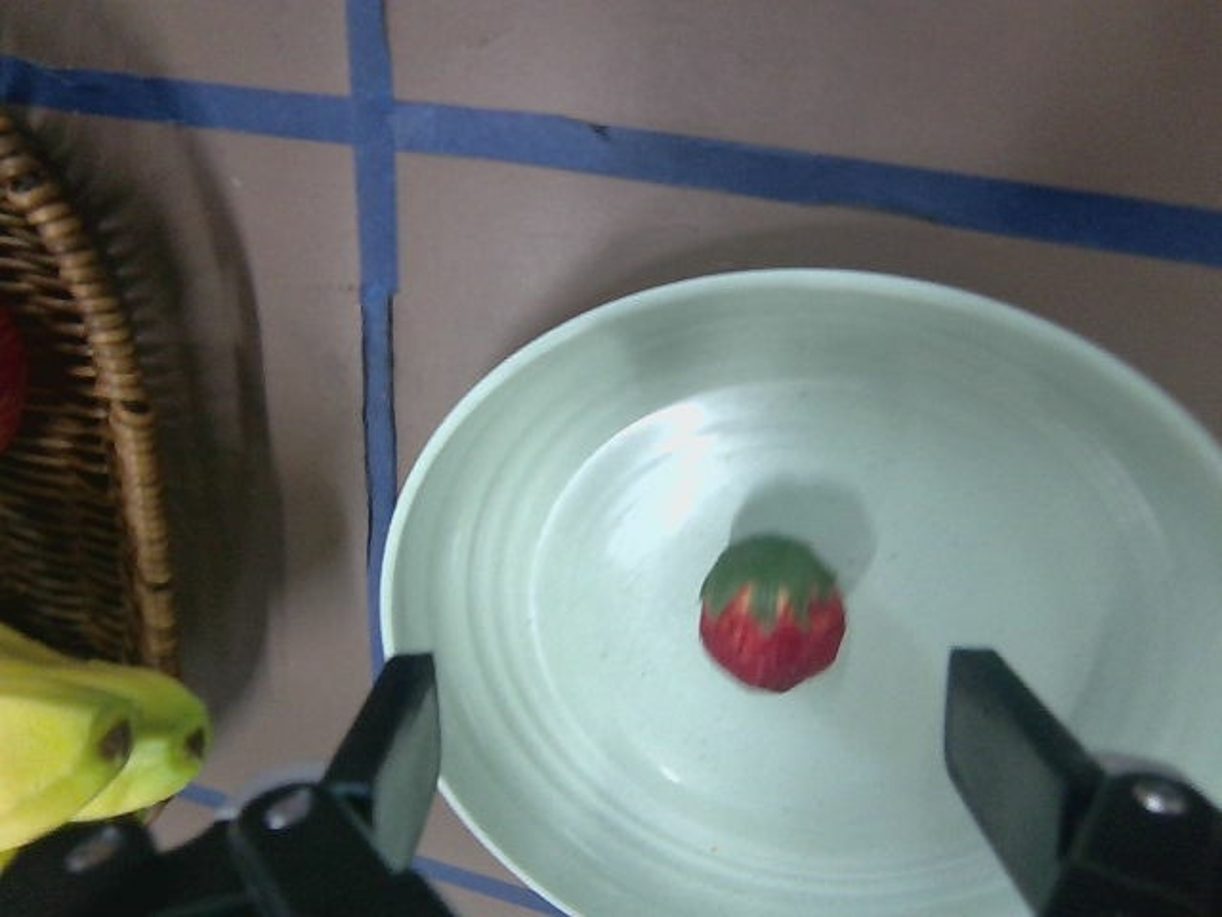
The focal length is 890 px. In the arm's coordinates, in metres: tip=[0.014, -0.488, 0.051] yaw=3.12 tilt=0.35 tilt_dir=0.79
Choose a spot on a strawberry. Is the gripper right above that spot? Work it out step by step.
Strawberry: pixel (770, 597)
Going straight down, the gripper lands at: (736, 528)
Gap right in the image: about 0.010 m
Gap up in the image: about -0.008 m
Image right, in the arm's axes = (cos(yaw), sin(yaw)) = (cos(3.12), sin(3.12)) = (-1.000, 0.022)
Image up, in the arm's axes = (-sin(yaw), cos(yaw)) = (-0.022, -1.000)
Move = gap right * image right + gap up * image up = 0.010 * (-1.000, 0.022) + (-0.008) * (-0.022, -1.000) = (-0.010, 0.008) m
Target = tip + move = (0.014, -0.488) + (-0.010, 0.008) = (0.004, -0.480) m
Length of the move = sqrt((-0.010)^2 + 0.008^2) = 0.013 m
Lined up (within 0.02 m)? 0.013 < 0.02, so yes
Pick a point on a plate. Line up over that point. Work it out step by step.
Plate: pixel (1003, 491)
Going straight down, the gripper lands at: (736, 528)
Gap right in the image: about 0.054 m
Gap up in the image: about 0.017 m
Image right, in the arm's axes = (cos(yaw), sin(yaw)) = (cos(3.12), sin(3.12)) = (-1.000, 0.022)
Image up, in the arm's axes = (-sin(yaw), cos(yaw)) = (-0.022, -1.000)
Move = gap right * image right + gap up * image up = 0.054 * (-1.000, 0.022) + 0.017 * (-0.022, -1.000) = (-0.054, -0.016) m
Target = tip + move = (0.014, -0.488) + (-0.054, -0.016) = (-0.040, -0.504) m
Length of the move = sqrt((-0.054)^2 + (-0.016)^2) = 0.056 m
Lined up to begin with (within 0.02 m)? 0.056 >= 0.02, so no
